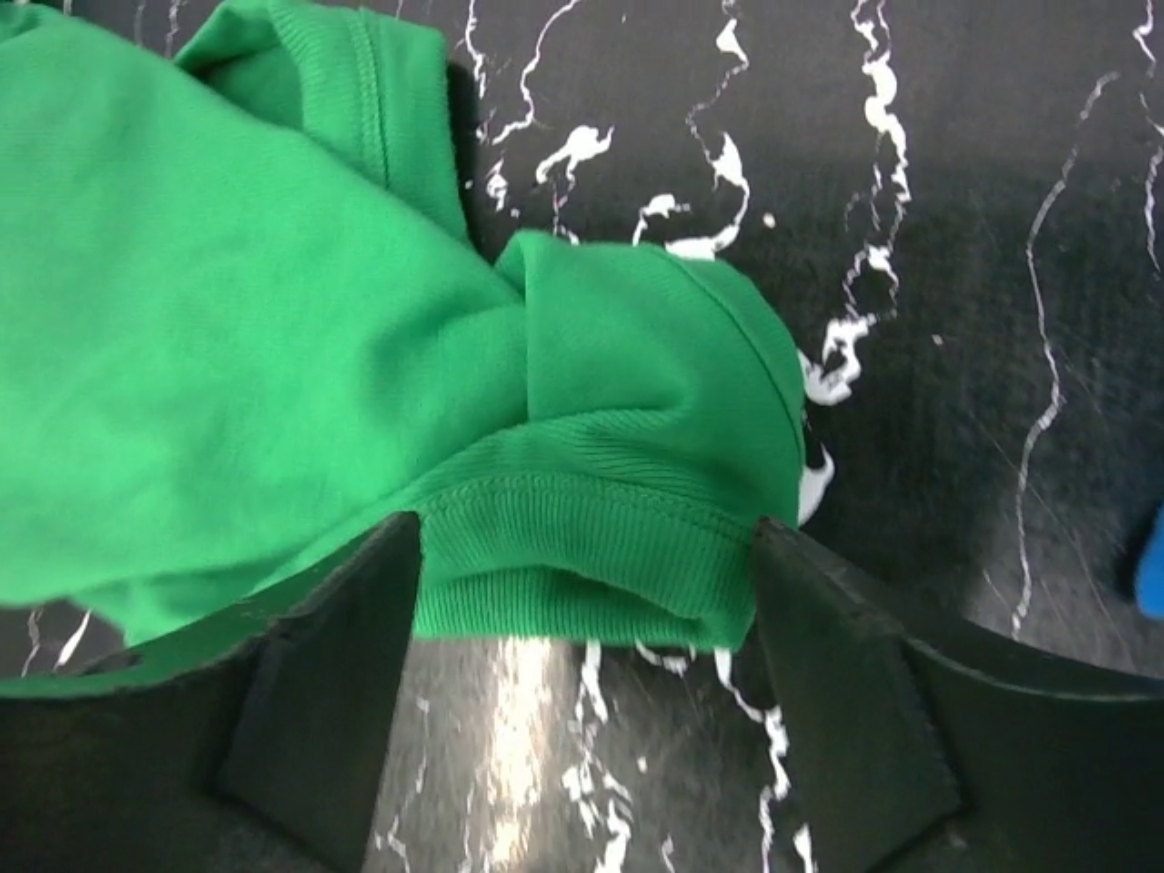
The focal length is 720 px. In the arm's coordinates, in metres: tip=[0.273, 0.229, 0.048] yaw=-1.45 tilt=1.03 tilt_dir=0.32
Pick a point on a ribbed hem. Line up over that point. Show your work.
Ribbed hem: pixel (548, 553)
Spot straight below the gripper: (580, 537)
Error right in the picture ~ -0.008 m
Error up in the picture ~ -0.004 m
Picture right, in the arm's axes = (cos(yaw), sin(yaw)) = (cos(-1.45), sin(-1.45)) = (0.121, -0.993)
Picture up, in the arm's axes = (-sin(yaw), cos(yaw)) = (0.993, 0.121)
Move = error right * picture right + error up * picture up = -0.008 * (0.121, -0.993) + (-0.004) * (0.993, 0.121) = (-0.005, 0.007) m
Goal = tip + move = (0.273, 0.229) + (-0.005, 0.007) = (0.268, 0.236) m
Length of the move = sqrt((-0.005)**2 + 0.007**2) = 0.009 m
Lined up to begin with (within 0.02 m)? 0.009 < 0.02, so yes
